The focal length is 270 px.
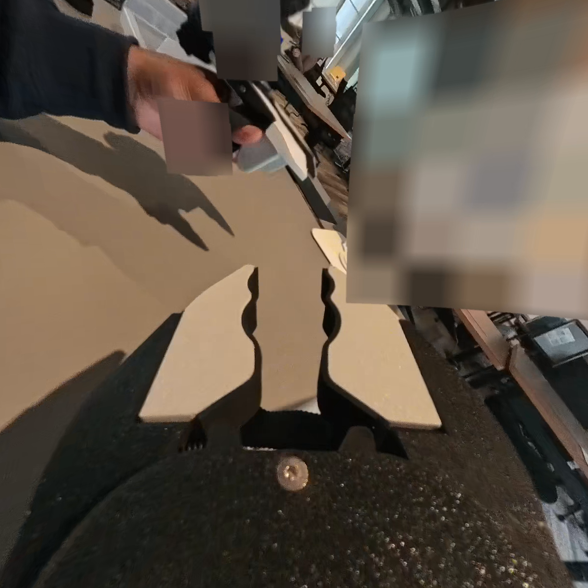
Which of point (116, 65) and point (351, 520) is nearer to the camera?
point (351, 520)

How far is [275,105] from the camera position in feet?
0.927

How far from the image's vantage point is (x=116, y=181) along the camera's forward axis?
1.025ft

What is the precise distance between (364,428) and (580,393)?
8.730 ft

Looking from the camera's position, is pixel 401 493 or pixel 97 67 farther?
pixel 97 67

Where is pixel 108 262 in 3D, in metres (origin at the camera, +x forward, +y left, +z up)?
(0.254, 0.179, 0.031)

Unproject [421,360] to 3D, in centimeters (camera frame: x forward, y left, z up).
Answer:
(8.1, -3.8, -1.9)

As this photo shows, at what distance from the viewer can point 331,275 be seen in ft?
0.393

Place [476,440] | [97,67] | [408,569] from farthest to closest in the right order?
[97,67] → [476,440] → [408,569]

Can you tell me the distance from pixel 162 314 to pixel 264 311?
0.134 meters

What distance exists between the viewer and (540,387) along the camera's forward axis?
157.4 centimetres

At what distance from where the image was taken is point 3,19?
0.611ft

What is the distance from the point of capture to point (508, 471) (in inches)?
2.26

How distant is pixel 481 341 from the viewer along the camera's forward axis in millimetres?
1497

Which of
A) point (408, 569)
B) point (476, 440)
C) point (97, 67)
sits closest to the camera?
point (408, 569)

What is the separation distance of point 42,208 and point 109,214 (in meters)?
0.055

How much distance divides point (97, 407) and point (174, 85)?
278 mm

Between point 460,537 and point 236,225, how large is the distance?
0.430m

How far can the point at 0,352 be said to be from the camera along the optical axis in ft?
0.570

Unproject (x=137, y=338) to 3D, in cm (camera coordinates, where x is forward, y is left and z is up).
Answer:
(23.6, 13.8, -3.8)

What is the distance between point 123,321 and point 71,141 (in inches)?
9.33

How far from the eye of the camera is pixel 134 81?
0.761ft
